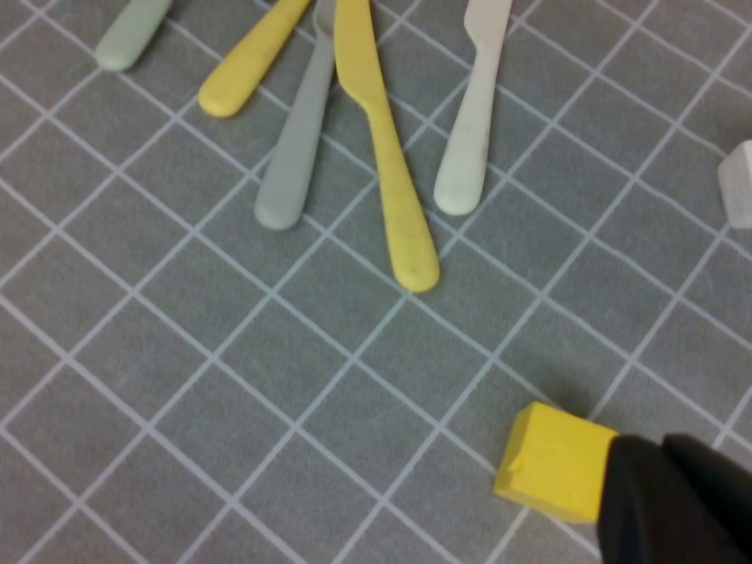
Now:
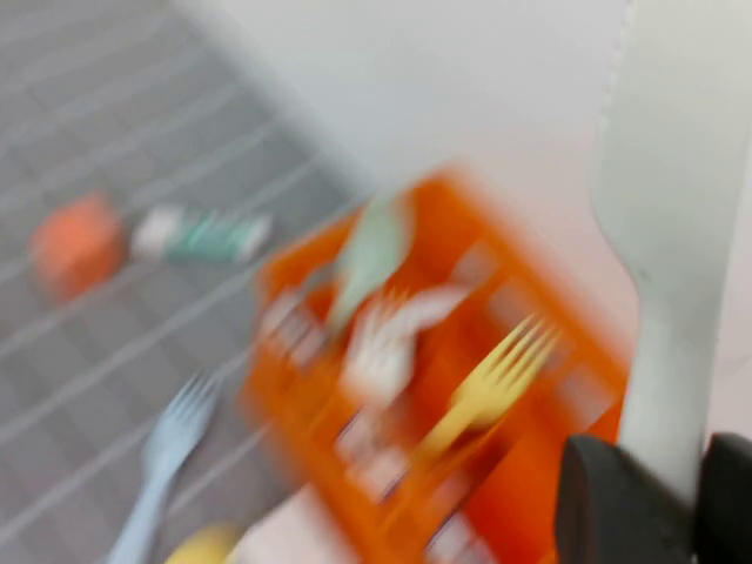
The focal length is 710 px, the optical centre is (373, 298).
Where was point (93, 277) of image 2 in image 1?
out of view
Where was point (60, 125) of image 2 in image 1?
out of view
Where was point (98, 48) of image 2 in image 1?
out of view
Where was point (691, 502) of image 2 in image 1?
on the gripper
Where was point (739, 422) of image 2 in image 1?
out of view
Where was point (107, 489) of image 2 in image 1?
out of view
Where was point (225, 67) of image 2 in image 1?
out of view
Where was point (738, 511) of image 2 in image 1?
on the gripper
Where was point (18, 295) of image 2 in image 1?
out of view
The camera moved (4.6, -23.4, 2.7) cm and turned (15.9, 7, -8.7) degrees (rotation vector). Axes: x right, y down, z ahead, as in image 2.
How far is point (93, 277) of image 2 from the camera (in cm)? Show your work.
Match in image 1: out of view, so can't triangulate
Estimated depth: about 46.8 cm
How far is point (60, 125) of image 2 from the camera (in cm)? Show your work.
Match in image 1: out of view, so can't triangulate
Estimated depth: about 52.2 cm
